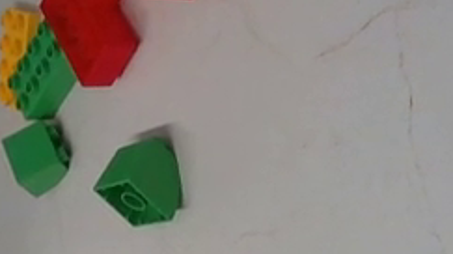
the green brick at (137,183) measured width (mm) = 43
